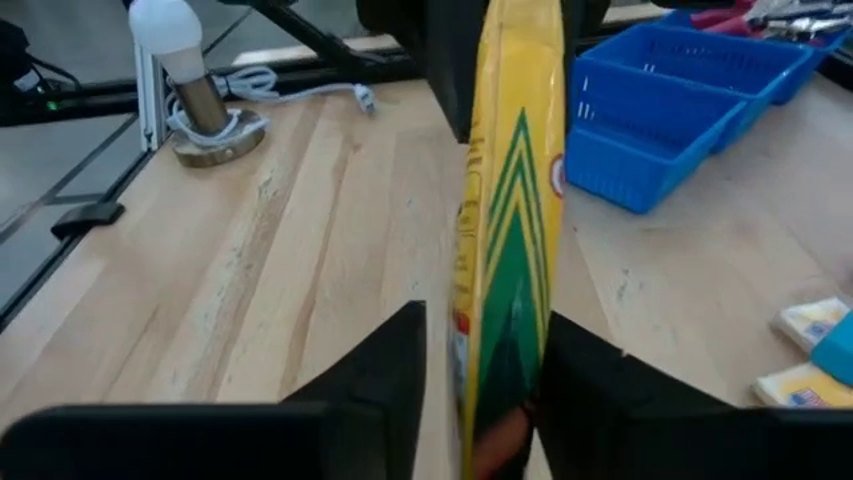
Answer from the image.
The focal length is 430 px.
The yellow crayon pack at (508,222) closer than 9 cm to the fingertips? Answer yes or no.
yes

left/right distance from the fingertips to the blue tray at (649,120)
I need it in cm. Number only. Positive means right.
+18.1

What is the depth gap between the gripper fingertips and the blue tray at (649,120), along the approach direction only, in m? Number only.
0.288

